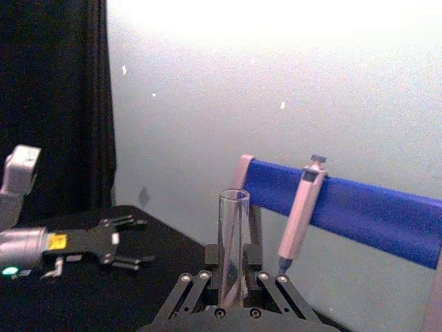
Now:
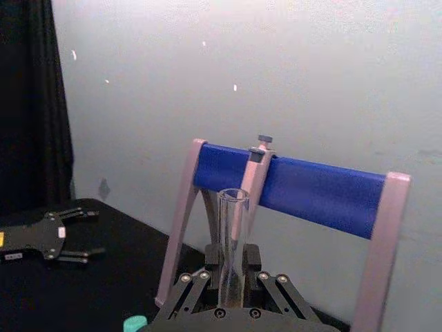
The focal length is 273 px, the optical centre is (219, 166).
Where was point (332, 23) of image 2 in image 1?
[387, 46]
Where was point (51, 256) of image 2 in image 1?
[106, 261]
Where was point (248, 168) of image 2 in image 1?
[301, 187]
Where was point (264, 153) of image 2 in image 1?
[317, 173]
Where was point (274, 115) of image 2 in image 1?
[322, 134]
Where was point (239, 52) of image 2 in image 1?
[288, 72]
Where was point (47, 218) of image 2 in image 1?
[102, 224]
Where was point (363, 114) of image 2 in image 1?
[419, 137]
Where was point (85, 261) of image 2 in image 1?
[136, 268]
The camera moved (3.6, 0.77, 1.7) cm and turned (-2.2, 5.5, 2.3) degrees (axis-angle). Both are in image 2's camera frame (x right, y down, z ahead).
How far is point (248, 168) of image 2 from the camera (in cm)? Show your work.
Match in image 1: (301, 187)
Lens distortion: small
Without the rotation = (301, 187) rotated by (2.2, -5.5, -2.3) degrees = (274, 173)
Disparity in x = 274 - 248 = 26 px
Pixels from centre = 274 - 219 = 55 px
Depth = (focal length · move right - pixels from centre · move ahead) / disparity = (273 · 3.6 - 55 · 1.7) / 26 = (982.8 - 93.5) / 26 = 889.3 / 26 = 34.2 cm
